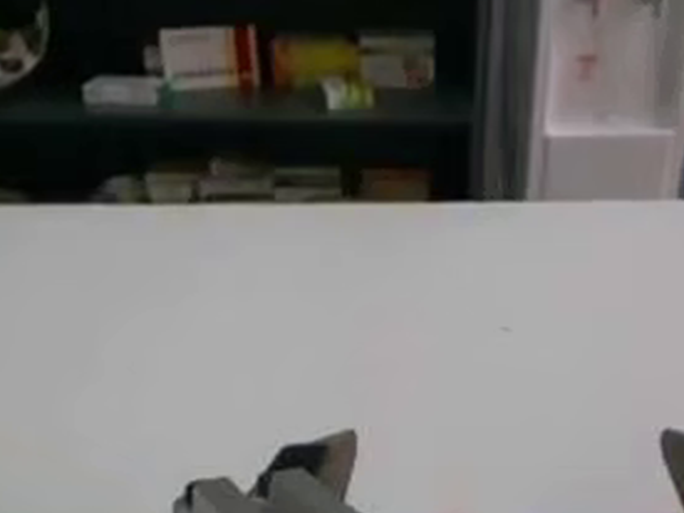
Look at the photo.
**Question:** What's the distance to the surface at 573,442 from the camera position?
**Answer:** It's roughly 0.29 metres from the lens.

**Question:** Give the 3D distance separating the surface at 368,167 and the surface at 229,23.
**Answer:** approx 0.42 metres

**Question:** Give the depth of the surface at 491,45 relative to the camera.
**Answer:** Estimated at 1.51 metres.

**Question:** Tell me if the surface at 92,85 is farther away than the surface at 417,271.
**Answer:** Yep

